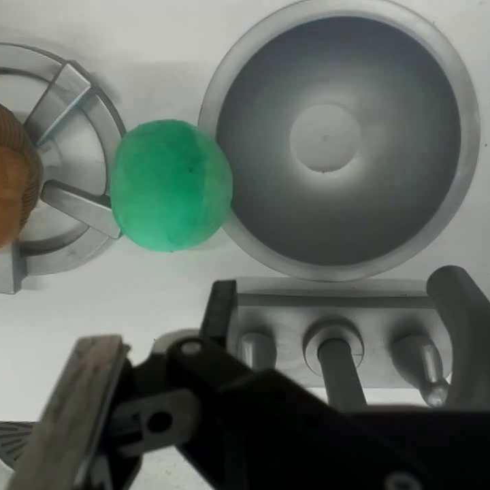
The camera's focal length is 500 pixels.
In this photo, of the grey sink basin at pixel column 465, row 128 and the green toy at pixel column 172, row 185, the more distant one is the grey sink basin.
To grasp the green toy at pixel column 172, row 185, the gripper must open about 6 cm.
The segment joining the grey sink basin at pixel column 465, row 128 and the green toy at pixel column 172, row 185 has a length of 18 cm.
